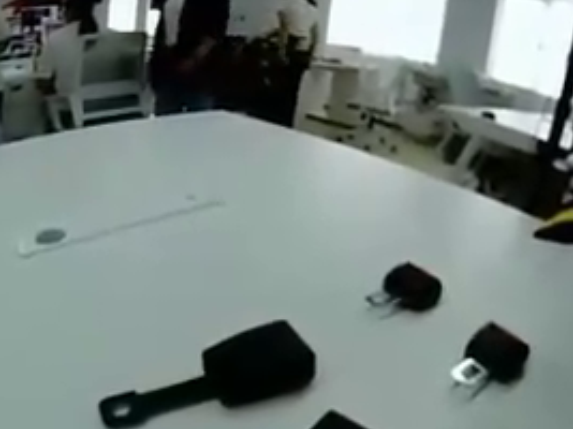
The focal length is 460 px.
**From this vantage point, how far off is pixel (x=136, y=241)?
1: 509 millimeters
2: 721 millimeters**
1: 509 millimeters

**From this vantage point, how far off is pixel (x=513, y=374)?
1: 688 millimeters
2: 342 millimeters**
2: 342 millimeters

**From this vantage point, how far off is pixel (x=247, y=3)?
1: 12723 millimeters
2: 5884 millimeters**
2: 5884 millimeters

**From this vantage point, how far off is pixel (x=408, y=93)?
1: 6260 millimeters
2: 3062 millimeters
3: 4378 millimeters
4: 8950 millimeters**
3: 4378 millimeters

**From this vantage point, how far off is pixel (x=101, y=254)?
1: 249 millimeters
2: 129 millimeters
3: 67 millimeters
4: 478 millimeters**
4: 478 millimeters

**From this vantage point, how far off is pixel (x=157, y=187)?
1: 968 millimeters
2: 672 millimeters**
2: 672 millimeters

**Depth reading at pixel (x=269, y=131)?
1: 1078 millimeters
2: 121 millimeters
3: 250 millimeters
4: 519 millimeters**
1: 1078 millimeters

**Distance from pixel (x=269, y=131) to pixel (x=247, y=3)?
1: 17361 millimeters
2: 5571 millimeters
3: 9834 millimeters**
2: 5571 millimeters

